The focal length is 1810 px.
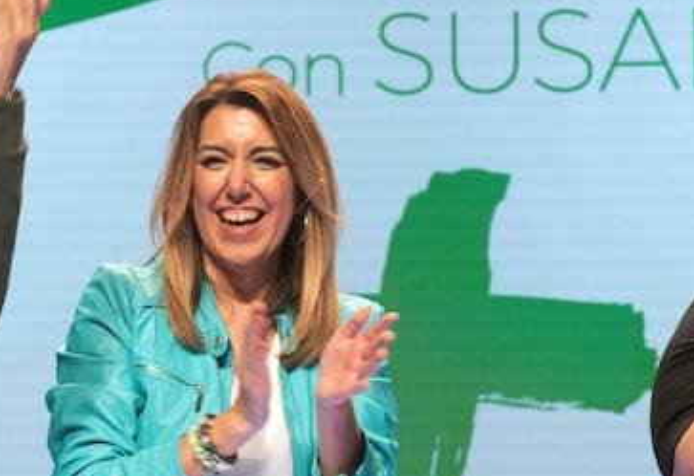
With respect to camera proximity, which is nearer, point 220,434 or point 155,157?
point 220,434

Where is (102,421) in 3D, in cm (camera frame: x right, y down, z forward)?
(-30, 23, 224)

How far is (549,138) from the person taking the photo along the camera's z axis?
176 inches

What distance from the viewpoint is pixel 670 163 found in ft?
14.7

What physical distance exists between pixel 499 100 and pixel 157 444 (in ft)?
7.83

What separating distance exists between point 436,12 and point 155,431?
2.39 m

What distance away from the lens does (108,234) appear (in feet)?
14.4

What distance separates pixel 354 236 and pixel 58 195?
2.39ft

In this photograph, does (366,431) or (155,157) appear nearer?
(366,431)

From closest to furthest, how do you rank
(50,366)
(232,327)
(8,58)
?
(8,58) → (232,327) → (50,366)

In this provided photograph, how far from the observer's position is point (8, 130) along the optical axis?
2023 millimetres

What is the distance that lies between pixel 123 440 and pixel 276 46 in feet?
7.61

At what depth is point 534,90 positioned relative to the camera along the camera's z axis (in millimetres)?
4466

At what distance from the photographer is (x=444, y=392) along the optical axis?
440cm

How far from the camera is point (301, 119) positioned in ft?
7.95

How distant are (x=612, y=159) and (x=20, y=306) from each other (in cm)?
147

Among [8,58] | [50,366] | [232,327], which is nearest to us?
[8,58]

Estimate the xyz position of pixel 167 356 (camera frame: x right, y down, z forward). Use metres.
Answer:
(-0.23, 0.15, 2.31)

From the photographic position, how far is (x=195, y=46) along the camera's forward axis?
14.6 feet

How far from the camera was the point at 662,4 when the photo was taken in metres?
4.49

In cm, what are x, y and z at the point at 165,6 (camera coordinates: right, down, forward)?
(-45, -57, 447)

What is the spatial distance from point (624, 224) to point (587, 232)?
0.09m

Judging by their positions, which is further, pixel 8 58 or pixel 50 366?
pixel 50 366
